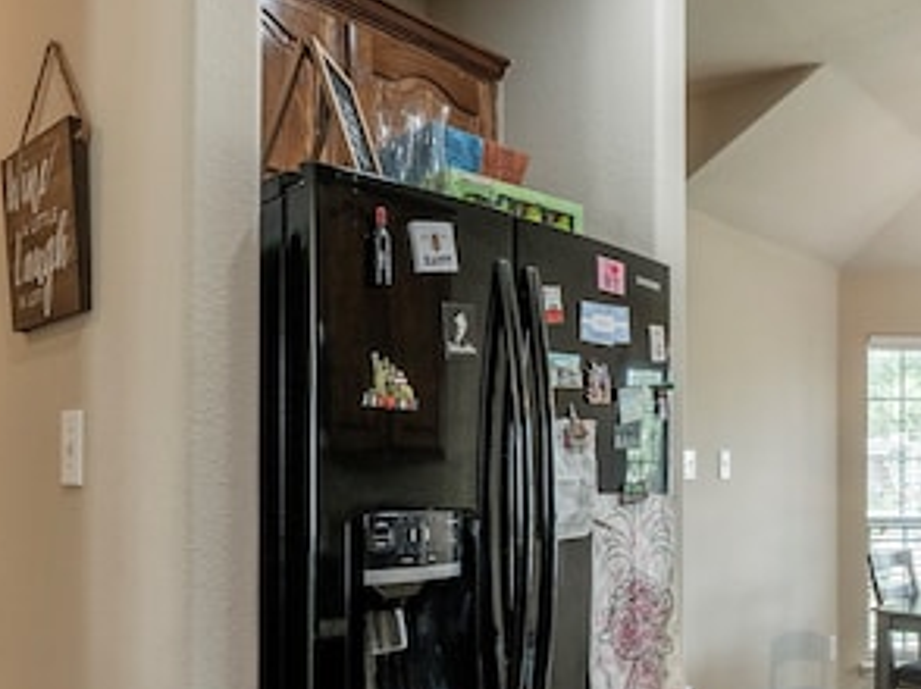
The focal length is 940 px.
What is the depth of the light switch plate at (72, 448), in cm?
151.4
